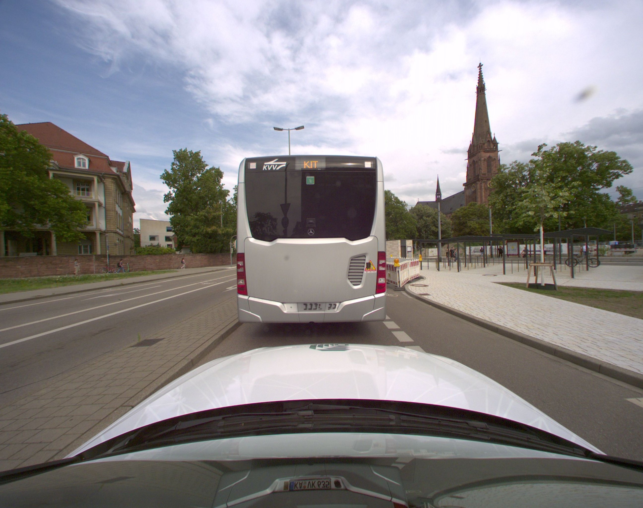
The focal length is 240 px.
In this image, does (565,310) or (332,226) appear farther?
(565,310)

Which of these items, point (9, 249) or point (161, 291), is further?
point (9, 249)

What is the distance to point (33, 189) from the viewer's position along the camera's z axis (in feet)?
80.7

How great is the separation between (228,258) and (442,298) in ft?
152

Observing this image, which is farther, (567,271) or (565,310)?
(567,271)

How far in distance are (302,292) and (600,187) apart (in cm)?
6796

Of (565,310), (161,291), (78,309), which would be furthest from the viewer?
(161,291)

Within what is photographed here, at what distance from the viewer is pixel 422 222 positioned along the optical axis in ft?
242

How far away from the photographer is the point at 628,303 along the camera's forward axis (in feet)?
24.4

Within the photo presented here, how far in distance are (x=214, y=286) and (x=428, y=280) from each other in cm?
1161

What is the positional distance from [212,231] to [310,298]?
1625 inches

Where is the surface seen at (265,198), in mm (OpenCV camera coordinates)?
(-1003, -894, 3996)

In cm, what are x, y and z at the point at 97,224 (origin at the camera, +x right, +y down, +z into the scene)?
(-3438, -413, 3612)

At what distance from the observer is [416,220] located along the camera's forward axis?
239 feet

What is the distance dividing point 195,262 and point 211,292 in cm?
3203

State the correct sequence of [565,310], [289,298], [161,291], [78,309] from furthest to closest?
[161,291] → [78,309] → [565,310] → [289,298]

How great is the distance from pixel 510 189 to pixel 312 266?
63.1m

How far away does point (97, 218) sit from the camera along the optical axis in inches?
1423

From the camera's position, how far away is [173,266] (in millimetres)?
35516

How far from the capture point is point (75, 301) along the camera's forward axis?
10.4 metres

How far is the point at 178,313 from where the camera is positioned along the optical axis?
679 cm

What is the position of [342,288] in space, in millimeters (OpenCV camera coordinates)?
(266, 580, 3927)

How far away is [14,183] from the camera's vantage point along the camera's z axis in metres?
24.0
